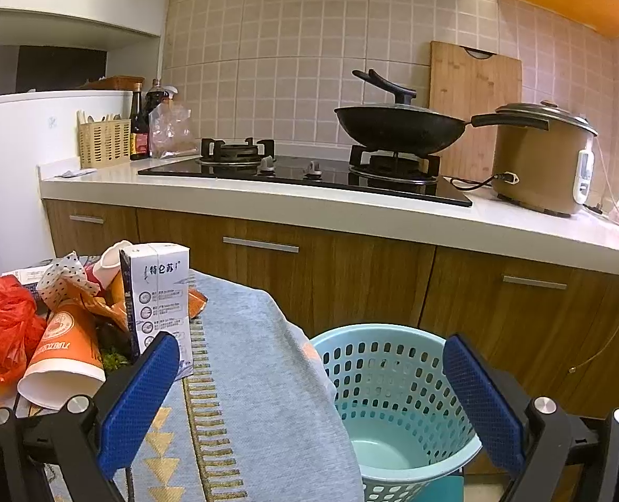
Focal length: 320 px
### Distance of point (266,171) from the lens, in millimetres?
It's about 658 millimetres away.

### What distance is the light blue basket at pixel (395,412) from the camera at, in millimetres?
Looks like 500 millimetres.

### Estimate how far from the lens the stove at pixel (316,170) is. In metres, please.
0.623 metres.

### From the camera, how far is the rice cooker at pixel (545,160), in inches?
21.1 inches.

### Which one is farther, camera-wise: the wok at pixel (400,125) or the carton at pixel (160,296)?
Farther: the wok

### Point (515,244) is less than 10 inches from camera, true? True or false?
false

